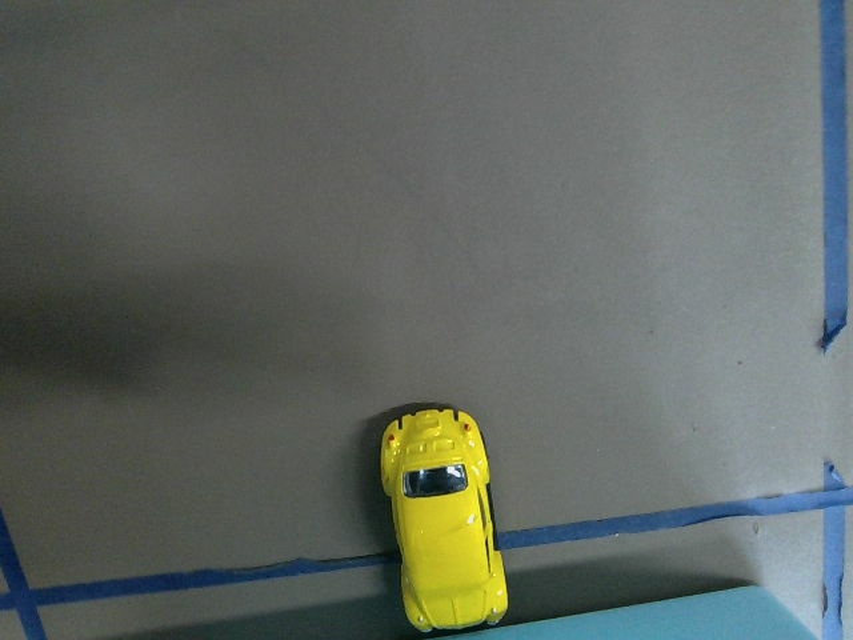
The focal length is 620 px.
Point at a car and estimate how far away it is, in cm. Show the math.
Position in the image: (436, 479)
Opposite edges: (395, 526), (492, 511)
Span in the image = √((492 - 395)² + (526 - 511)²) = 98 px
Real span ≈ 4.1 cm
Depth = focal length × real span / span in the image = 620 × 4.1 / 98 = 25.9 cm
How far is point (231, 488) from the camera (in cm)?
28.0
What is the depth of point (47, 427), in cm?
27.1
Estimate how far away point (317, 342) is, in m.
0.26
